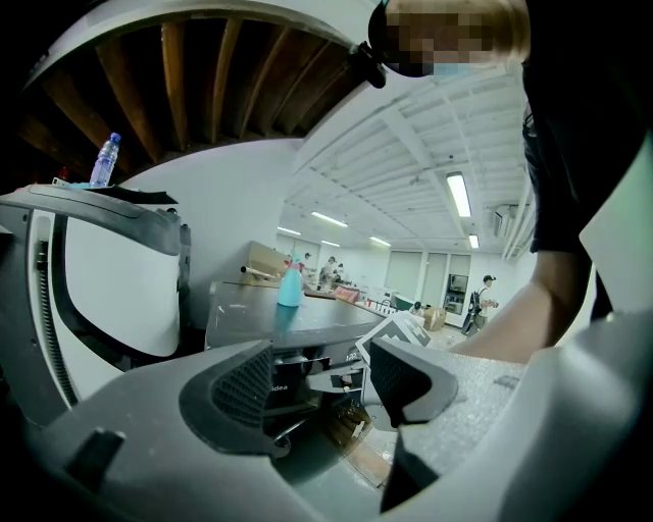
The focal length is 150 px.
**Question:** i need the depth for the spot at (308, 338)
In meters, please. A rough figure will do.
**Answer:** approx. 0.3 meters

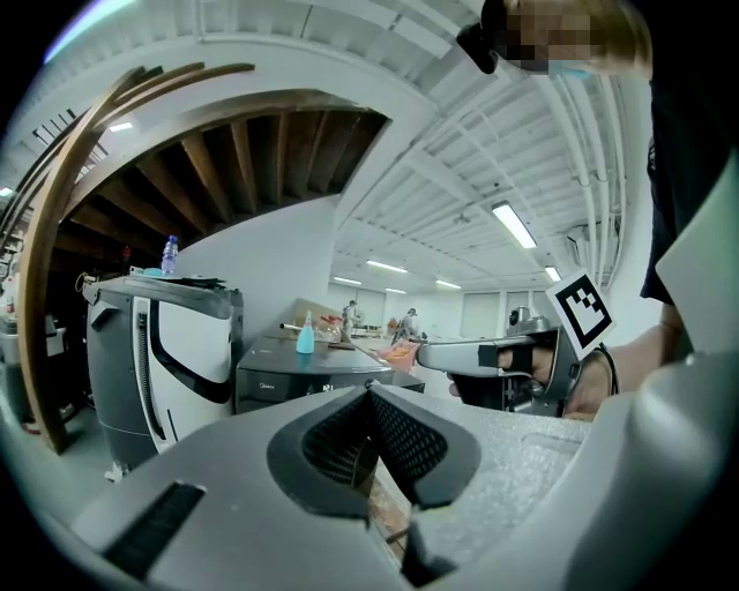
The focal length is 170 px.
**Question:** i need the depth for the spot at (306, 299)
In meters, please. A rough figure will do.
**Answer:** approx. 2.1 meters

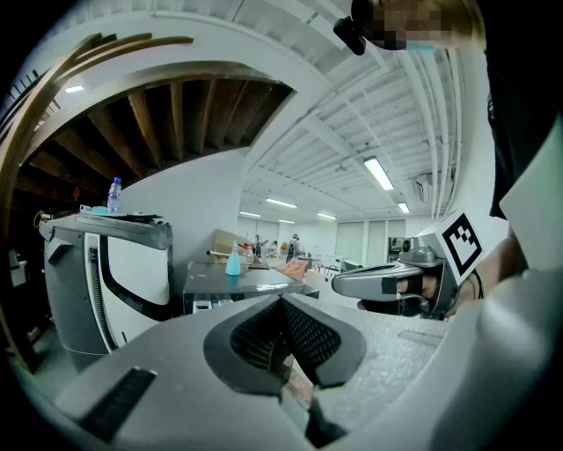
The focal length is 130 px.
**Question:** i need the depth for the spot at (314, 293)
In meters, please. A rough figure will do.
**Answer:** approx. 1.3 meters

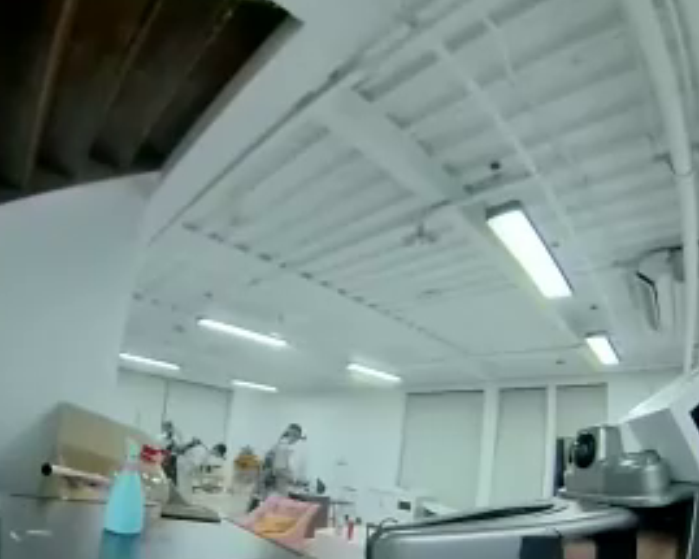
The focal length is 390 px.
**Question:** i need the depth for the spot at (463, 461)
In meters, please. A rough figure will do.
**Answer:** approx. 5.3 meters

